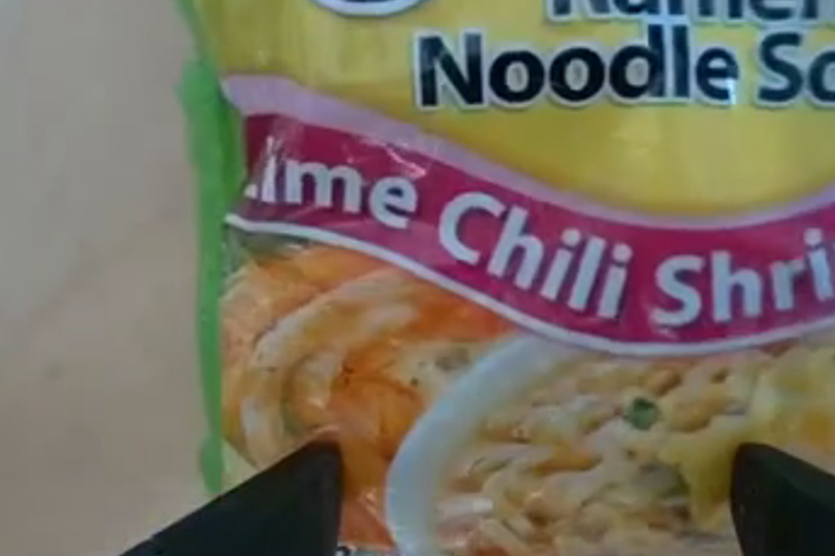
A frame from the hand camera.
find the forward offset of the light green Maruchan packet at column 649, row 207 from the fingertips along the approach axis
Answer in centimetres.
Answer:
0.7 centimetres
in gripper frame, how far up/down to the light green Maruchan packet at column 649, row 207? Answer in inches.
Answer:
Up 1.4 inches
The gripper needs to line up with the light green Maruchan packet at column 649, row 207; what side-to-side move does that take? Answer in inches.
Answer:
Right 0.6 inches
